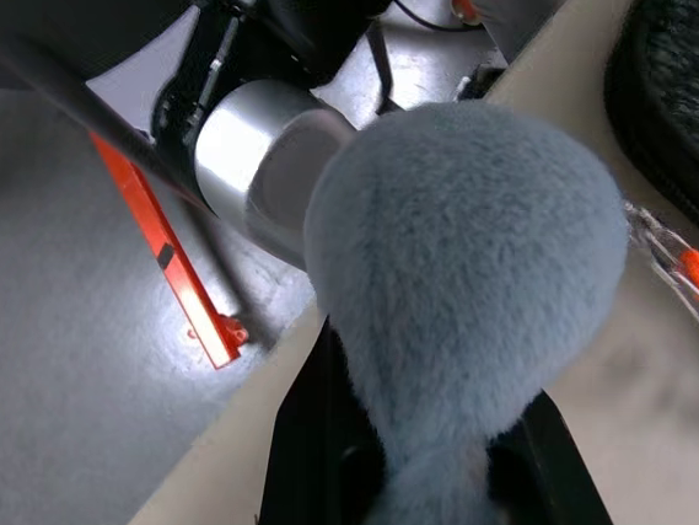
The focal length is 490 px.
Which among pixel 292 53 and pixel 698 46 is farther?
pixel 292 53

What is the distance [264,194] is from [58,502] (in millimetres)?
952

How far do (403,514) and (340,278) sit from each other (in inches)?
1.19

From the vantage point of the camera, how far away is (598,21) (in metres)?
0.16

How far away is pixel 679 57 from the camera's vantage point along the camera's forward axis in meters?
0.14

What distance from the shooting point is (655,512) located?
0.14 meters

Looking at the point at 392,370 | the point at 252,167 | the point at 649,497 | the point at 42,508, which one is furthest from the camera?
the point at 42,508

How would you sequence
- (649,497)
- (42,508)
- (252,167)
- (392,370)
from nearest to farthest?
(392,370) → (649,497) → (252,167) → (42,508)

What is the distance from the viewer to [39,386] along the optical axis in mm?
930

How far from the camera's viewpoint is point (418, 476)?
5.9 cm

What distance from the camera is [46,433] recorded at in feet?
3.02

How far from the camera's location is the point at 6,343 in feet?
3.10

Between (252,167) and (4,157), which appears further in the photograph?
(4,157)

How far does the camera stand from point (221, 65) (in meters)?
0.27

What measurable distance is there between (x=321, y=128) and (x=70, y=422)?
0.91 metres

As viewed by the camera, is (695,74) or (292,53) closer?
(695,74)

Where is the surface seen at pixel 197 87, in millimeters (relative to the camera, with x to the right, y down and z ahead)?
(-88, -101, 278)

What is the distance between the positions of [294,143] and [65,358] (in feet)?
2.87

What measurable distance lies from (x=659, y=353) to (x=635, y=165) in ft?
0.19

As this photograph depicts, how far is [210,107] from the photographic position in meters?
0.28

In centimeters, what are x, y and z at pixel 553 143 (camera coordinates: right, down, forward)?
(2.9, -1.7, 6.8)

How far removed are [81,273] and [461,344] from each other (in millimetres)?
1031

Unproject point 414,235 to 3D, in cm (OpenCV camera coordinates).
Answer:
(0.8, -0.3, 6.0)
